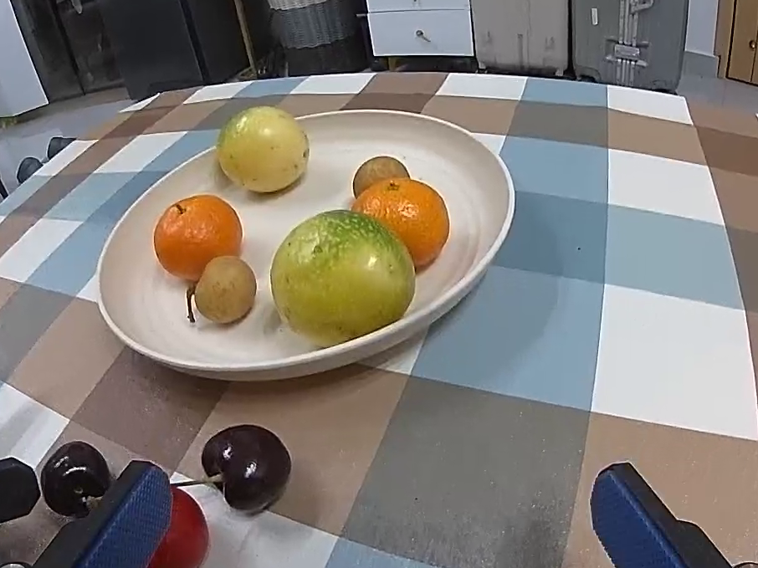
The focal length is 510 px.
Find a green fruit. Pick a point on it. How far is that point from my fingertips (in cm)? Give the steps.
Where the fingertips would meet: at (386, 467), depth ≈ 12.9 cm
Green fruit: at (340, 278), depth ≈ 17.2 cm
Ahead = object depth - fingertip depth = 17.2 - 12.9 = 4.3 cm
Right of the fingertips ≈ -1.5 cm
Down from the fingertips ≈ -5.3 cm
Distance = √(ahead² + right² + down²) = √(4.3² + (-1.5)² + (-5.3)²) = 7.0 cm
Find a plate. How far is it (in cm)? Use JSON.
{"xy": [140, 300], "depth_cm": 23.8}
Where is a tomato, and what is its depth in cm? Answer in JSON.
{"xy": [182, 550], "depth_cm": 13.9}
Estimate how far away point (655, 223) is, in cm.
24.3
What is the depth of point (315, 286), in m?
0.17
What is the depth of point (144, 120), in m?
0.47
